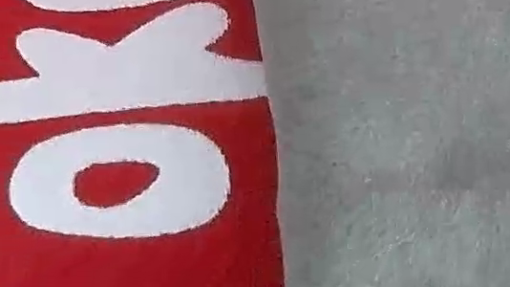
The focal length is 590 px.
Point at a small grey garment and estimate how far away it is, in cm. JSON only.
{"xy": [494, 216], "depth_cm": 24.3}
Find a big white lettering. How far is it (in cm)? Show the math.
Pixel: (186, 195)
Edges: (119, 124), (119, 237)
Size in the image = 237 - 124 = 113 px
Physical size ≈ 5.9 cm
Depth = focal length · physical size / size in the image = 590 · 5.9 / 113 = 30.8 cm
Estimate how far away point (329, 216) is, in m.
0.241
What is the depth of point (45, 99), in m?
0.304
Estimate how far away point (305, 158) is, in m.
0.244
